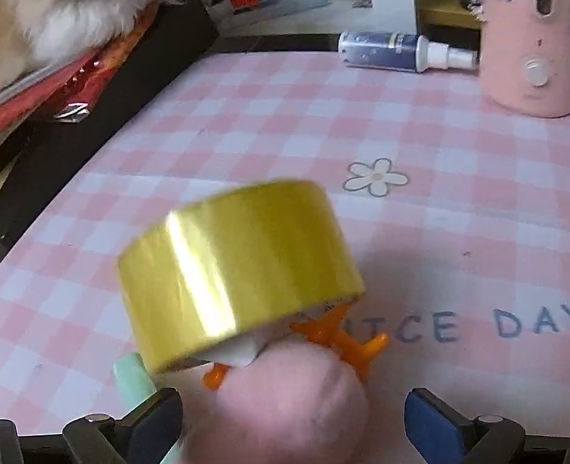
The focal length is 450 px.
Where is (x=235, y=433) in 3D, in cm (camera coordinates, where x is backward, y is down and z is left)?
(-12.8, 6.0, 1.5)

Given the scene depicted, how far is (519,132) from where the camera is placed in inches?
11.58

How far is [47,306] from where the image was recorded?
26.0cm

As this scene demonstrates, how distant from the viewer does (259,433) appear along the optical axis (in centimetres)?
12.7

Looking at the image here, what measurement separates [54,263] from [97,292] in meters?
0.056

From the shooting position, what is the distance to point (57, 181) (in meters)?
0.355

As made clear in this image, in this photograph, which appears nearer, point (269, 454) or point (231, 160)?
point (269, 454)

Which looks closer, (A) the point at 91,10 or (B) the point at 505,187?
(B) the point at 505,187

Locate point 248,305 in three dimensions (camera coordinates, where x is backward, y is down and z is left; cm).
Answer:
(-12.1, 1.9, 1.0)

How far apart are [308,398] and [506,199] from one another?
189 mm

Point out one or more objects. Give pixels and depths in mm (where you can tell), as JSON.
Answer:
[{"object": "pink plush toy", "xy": [289, 431], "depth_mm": 126}, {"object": "mint green cutter", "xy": [136, 377]}, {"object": "pink checked tablecloth", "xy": [459, 224], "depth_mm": 243}, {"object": "pink humidifier", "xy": [536, 4], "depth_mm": 244}, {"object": "gold tape roll", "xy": [240, 273], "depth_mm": 123}]

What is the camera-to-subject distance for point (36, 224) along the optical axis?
327mm

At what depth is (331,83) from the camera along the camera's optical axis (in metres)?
0.384

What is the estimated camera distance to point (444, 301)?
0.210 meters

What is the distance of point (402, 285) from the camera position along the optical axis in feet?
0.728

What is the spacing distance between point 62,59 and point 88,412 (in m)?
0.346

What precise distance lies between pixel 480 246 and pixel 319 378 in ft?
0.471

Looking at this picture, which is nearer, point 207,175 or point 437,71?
point 207,175
